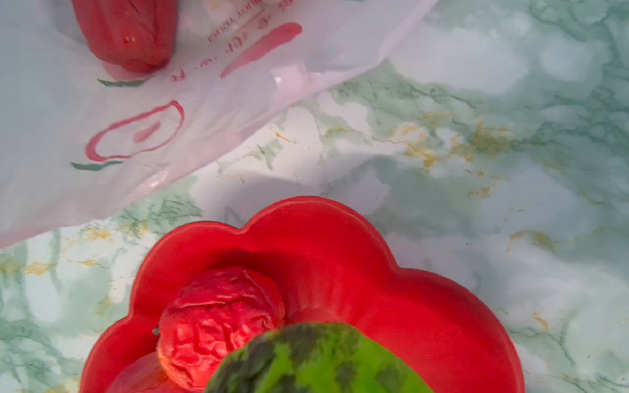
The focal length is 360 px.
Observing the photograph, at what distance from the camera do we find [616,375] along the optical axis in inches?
7.23

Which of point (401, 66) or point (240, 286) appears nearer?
point (240, 286)

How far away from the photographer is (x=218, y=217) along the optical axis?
25.9 cm

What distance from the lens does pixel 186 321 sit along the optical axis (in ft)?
0.576

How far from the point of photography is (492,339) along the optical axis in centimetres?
15.7

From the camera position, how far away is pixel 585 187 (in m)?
0.201

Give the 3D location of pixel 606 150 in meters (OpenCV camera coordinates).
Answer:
(0.159, -0.023, 0.201)

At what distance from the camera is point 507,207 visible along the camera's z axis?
20.9cm

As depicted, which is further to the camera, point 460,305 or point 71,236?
point 71,236

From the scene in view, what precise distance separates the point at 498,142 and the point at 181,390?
22.1 centimetres

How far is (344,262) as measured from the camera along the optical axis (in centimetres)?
20.1

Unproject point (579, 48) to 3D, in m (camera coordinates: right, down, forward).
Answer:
(0.150, -0.078, 0.212)

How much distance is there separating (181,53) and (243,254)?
17.3 centimetres

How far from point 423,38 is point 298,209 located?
5.32 inches

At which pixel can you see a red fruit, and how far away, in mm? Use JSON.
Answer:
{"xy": [123, 1], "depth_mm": 252}

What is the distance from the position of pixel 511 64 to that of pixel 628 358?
16.3 centimetres

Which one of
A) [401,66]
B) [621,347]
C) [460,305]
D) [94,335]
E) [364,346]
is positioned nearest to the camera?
[364,346]

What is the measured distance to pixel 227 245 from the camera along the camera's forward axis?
20.4 centimetres
